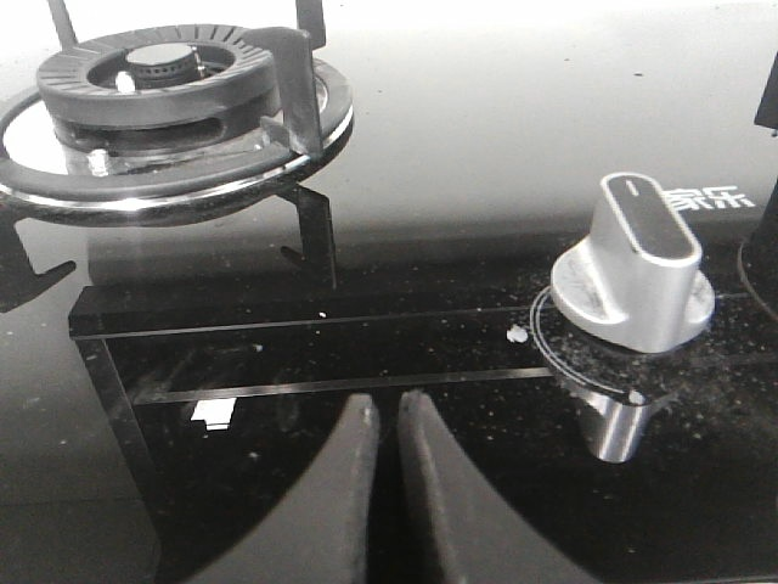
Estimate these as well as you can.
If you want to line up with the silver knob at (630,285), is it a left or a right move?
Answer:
My answer: right.
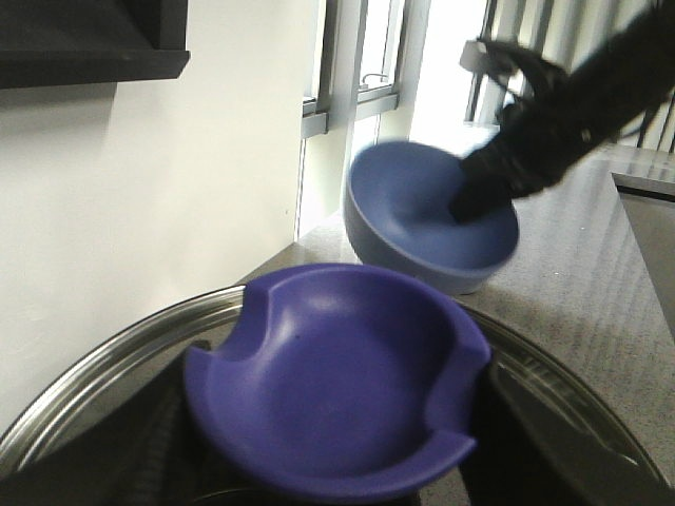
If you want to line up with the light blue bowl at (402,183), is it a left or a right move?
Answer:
My answer: right.
